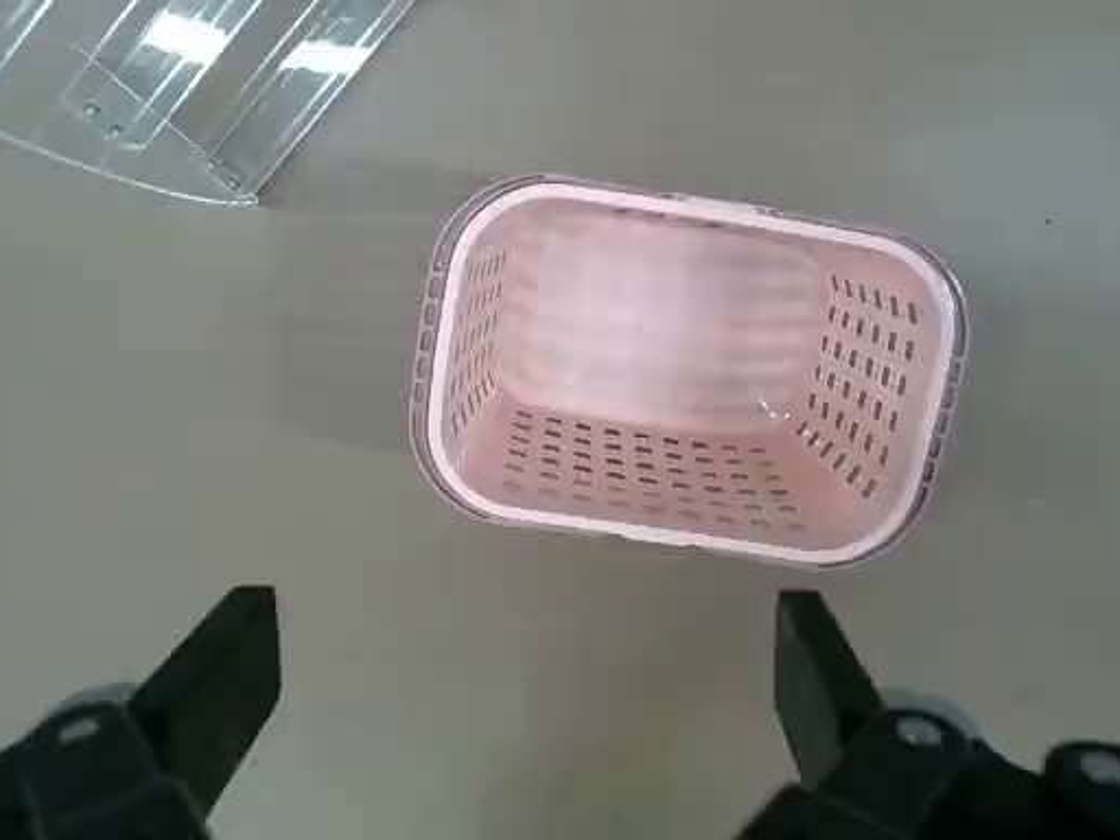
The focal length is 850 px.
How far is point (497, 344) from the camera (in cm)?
62.8
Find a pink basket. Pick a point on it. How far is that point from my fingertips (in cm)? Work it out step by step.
Where the fingertips would meet: at (532, 602), depth ~ 15.6 cm
Pink basket: at (652, 368), depth ~ 64.4 cm
Forward = object depth - fingertip depth = 64.4 - 15.6 = 48.8 cm
Right of the fingertips ~ 6.6 cm
Down from the fingertips ~ -1.9 cm
Straight-line distance = sqrt(forward**2 + right**2 + down**2) = sqrt(48.8**2 + 6.6**2 + (-1.9)**2) = 49.3 cm
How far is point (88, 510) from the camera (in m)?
0.663
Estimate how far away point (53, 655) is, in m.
0.685
